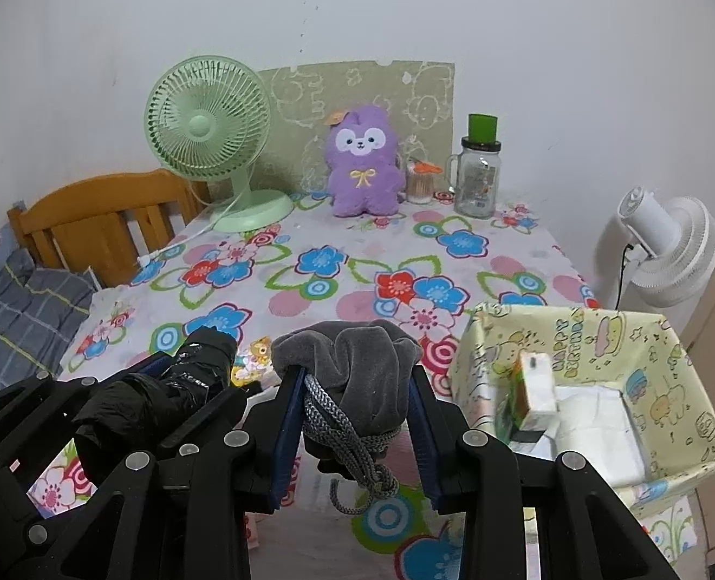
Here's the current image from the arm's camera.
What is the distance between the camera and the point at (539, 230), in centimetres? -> 53.5 cm
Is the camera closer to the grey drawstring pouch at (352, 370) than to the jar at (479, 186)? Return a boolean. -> true
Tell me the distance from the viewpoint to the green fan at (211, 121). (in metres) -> 0.418 m
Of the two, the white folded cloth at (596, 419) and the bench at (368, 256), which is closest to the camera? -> the white folded cloth
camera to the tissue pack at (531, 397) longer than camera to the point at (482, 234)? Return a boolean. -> false
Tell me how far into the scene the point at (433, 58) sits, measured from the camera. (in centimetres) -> 52.9 cm
